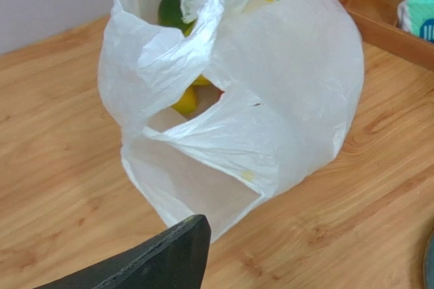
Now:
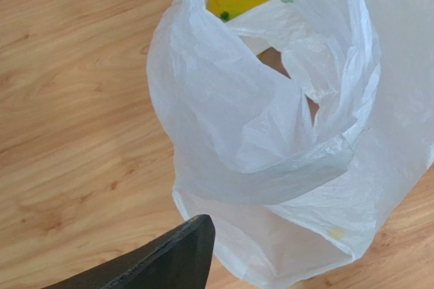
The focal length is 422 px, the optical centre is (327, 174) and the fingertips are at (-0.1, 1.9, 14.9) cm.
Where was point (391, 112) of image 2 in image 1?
[290, 108]
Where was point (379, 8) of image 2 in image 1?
[268, 38]
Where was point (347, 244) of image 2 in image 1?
[257, 184]
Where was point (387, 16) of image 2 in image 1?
[276, 44]
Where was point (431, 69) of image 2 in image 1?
[319, 80]
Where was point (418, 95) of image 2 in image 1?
[311, 98]
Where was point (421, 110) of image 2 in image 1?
[316, 109]
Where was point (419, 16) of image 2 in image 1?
[302, 46]
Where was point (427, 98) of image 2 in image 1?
[320, 100]
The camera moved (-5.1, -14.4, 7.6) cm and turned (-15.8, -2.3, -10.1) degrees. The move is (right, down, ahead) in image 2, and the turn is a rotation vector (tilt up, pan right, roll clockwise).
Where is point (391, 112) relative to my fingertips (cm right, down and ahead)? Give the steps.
In image 1: (290, 108)
Lens distortion: small
With the camera's turn undone = (290, 108) rotated by (15.8, 2.3, 10.1) degrees = (329, -24)
Shift in y = -24 - 112 = -136 px
Pixels from centre = -24 - 174 = -198 px
Depth = (focal length · move down - pixels from centre · move ahead) / shift = (422 · (-14.4) - (-198) · 7.6) / (-136) = (-6076.8 - (-1504.8)) / (-136) = -4572 / (-136) = 33.6 cm
Right of the camera = (x - centre x) · depth / focal length = (391 - 327) · 33.6 / 422 = 5.1 cm
Down from the camera = (y - centre y) · depth / focal length = (112 - 174) · 33.6 / 422 = -4.9 cm
From the fingertips = (right, down, depth) - fingertips = (5.1, -4.9, 33.6) - (-0.1, 1.9, 14.9) = (5.2, -6.8, 18.7) cm
Would the fingertips close on that exact spot? no
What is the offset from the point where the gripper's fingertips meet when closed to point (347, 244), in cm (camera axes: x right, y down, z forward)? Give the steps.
In image 1: (257, 184)
Lens distortion: small
With the camera's turn undone = (257, 184) rotated by (15.8, 2.3, 10.1) degrees = (282, 55)
Shift in y = 55 - 244 = -189 px
Pixels from centre = 55 - 174 = -119 px
Depth = (focal length · move down - pixels from centre · move ahead) / shift = (422 · (-14.4) - (-119) · 7.6) / (-189) = (-6076.8 - (-904.4)) / (-189) = -5172.4 / (-189) = 27.4 cm
Right of the camera = (x - centre x) · depth / focal length = (347 - 327) · 27.4 / 422 = 1.3 cm
Down from the camera = (y - centre y) · depth / focal length = (244 - 174) · 27.4 / 422 = 4.5 cm
From the fingertips = (right, down, depth) - fingertips = (1.3, 4.5, 27.4) - (-0.1, 1.9, 14.9) = (1.4, 2.6, 12.5) cm
Would the fingertips close on that exact spot? no
